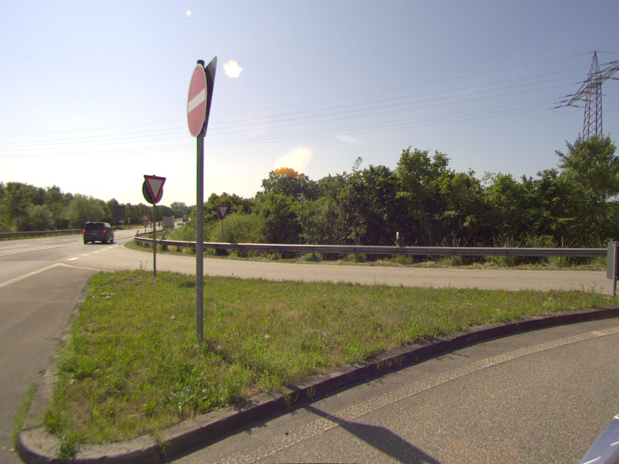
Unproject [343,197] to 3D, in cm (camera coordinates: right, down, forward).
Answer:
(203, -194, 2259)

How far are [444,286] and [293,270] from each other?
5.52 meters

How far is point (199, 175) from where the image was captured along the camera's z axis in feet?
13.5

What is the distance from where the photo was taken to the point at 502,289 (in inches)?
329

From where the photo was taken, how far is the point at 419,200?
21587mm

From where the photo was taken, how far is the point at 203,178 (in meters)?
4.29

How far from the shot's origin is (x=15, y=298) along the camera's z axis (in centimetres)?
812

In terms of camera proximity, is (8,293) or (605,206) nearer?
(8,293)

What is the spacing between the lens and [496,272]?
1316cm

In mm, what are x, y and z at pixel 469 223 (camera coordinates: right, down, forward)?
(9074, -448, 21503)

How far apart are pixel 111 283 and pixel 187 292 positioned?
2373mm

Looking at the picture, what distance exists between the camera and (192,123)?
4.33 m

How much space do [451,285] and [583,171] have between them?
22.0 m

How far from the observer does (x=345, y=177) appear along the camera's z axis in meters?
24.4

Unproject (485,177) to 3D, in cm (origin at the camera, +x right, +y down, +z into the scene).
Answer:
(1157, -346, 2499)

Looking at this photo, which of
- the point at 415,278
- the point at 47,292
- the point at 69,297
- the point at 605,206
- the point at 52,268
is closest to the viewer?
the point at 69,297

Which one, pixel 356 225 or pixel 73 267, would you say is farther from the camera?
pixel 356 225

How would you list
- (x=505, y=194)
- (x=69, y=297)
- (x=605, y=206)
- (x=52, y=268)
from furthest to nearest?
(x=605, y=206)
(x=505, y=194)
(x=52, y=268)
(x=69, y=297)

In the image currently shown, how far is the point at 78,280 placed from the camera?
1084cm

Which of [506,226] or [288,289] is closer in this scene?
[288,289]

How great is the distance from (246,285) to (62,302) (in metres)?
3.64

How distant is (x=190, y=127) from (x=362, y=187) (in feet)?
59.9

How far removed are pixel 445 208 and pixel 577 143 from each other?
10.6m
